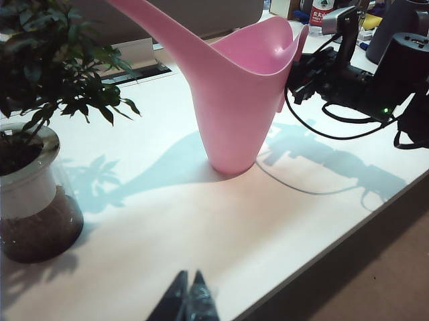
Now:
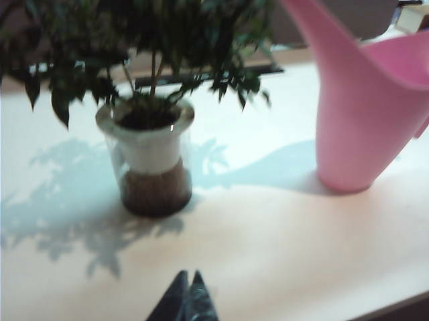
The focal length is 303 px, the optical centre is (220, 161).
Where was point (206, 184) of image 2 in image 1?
[96, 208]
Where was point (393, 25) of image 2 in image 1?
[267, 11]
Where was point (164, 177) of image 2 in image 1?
[42, 216]
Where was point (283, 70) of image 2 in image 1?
[169, 69]
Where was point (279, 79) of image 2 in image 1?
[164, 79]
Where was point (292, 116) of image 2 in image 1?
[181, 116]
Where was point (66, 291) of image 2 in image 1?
out of view
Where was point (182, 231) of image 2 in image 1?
[78, 265]
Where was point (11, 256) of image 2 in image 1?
out of view
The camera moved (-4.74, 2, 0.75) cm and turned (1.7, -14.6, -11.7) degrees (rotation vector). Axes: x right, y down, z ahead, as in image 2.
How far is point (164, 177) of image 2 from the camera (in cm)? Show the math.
In image 1: (42, 216)
Lens distortion: small
With the camera's turn undone = (42, 216) rotated by (-1.7, 14.6, 11.7) degrees = (126, 193)
Parallax in x = 126 - 164 = -38 px
Pixels from centre = 126 - 220 = -94 px
Depth = (focal length * move right - pixels from centre * move ahead) / parallax = (303 * (-4.74) - (-94) * 0.75) / (-38) = (-1436.22 - (-70.5)) / (-38) = -1365.72 / (-38) = 35.9 cm
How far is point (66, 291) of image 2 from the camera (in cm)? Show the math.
In image 1: out of view, so can't triangulate
Depth ≈ 32.0 cm
